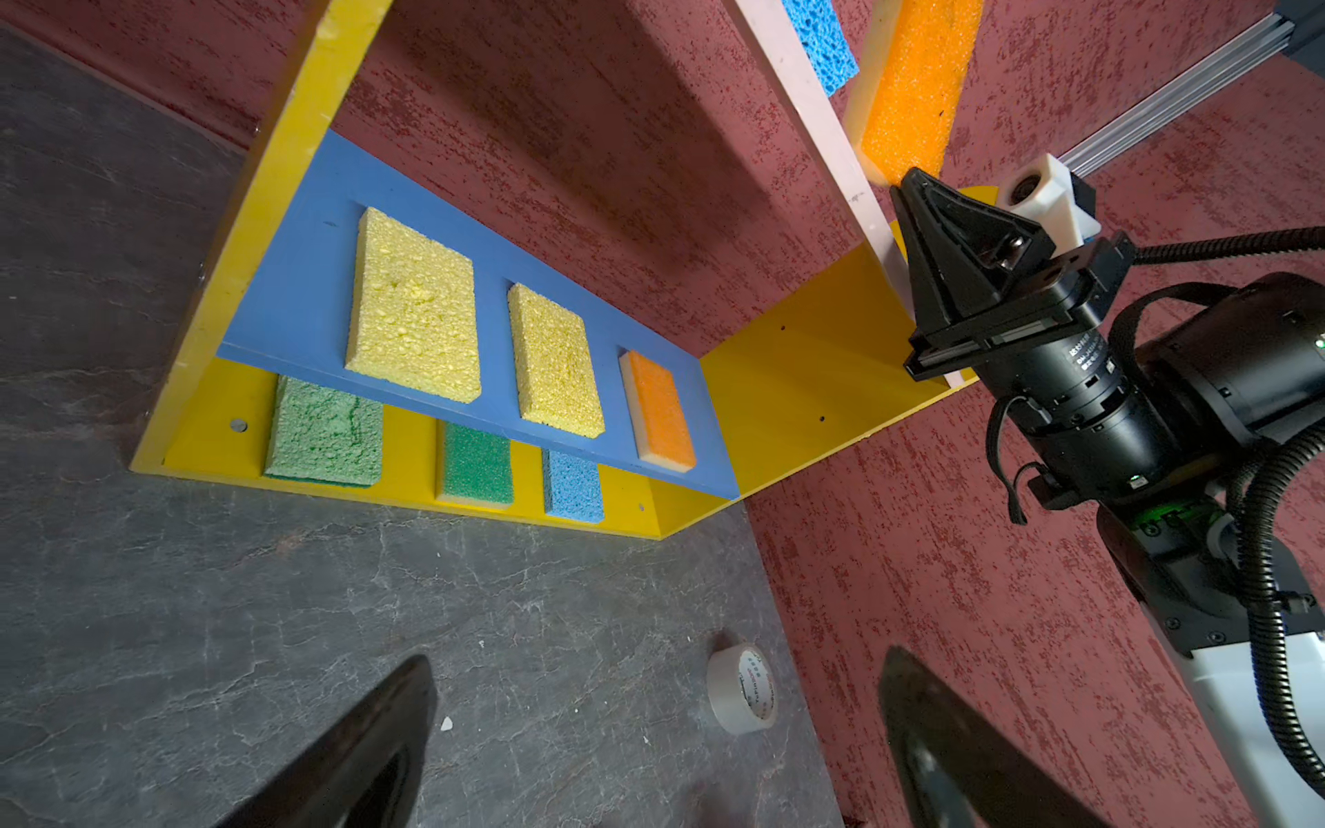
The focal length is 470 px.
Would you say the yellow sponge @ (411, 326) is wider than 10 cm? No.
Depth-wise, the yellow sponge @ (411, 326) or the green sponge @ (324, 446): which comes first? The yellow sponge.
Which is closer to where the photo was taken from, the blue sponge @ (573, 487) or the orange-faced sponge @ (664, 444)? The orange-faced sponge.
